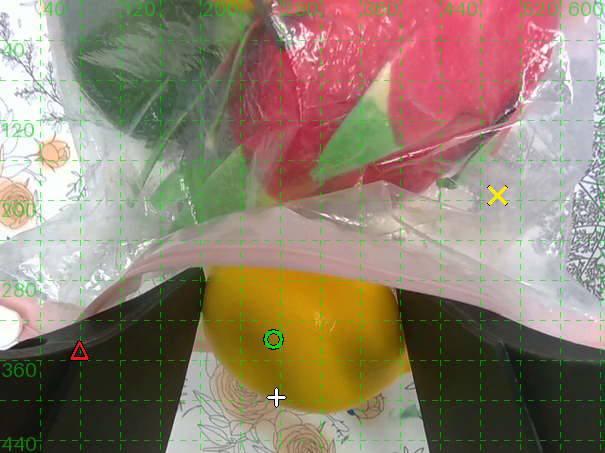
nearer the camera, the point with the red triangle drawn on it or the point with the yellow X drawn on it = point with the red triangle drawn on it
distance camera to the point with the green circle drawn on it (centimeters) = 12.5
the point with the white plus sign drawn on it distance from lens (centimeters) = 13.1
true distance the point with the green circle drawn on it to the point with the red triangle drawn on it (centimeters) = 6.6
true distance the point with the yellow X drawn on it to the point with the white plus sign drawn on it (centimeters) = 13.3
